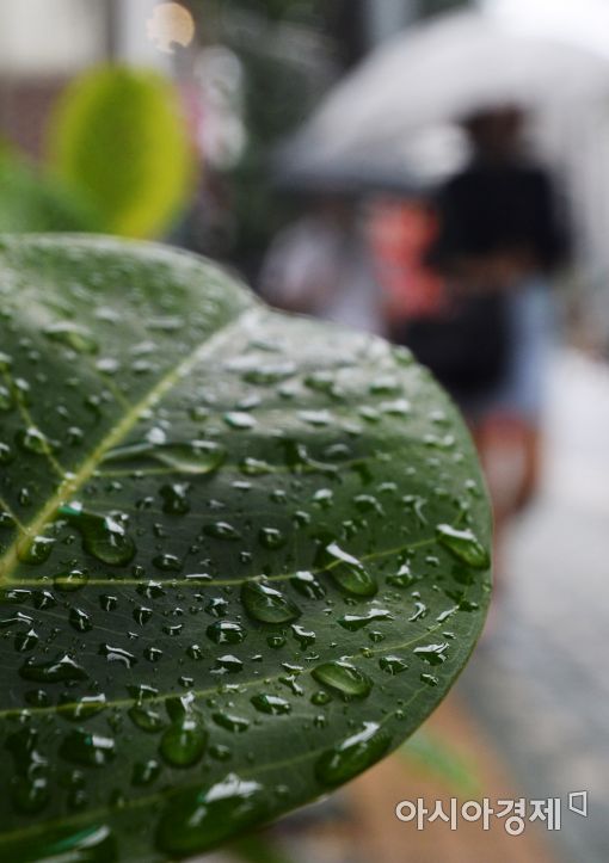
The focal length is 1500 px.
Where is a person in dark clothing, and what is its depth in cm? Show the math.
Pixel: (494, 301)
Endpoints: (494, 111), (498, 530)
Apparent span = √((498 − 494)² + (530 − 111)²) = 419 px
Physical span ≈ 132.0 cm
Distance from the camera = focal length × physical span ÷ apparent span = 1500 × 132.0 ÷ 419 = 472.6 cm
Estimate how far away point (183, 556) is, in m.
1.925
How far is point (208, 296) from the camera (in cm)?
204.0
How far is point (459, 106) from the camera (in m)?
5.325
